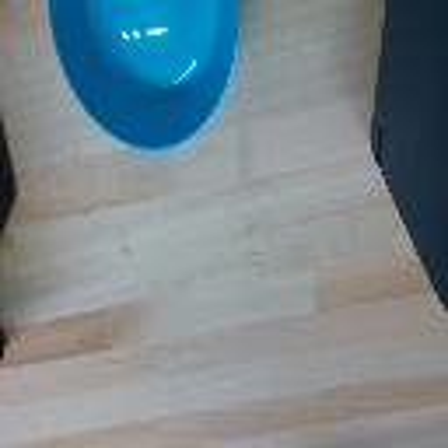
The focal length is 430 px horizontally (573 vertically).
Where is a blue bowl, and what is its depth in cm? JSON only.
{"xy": [152, 75], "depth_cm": 32.9}
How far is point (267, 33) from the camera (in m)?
0.326
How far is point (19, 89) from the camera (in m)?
0.331
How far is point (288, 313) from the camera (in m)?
0.401
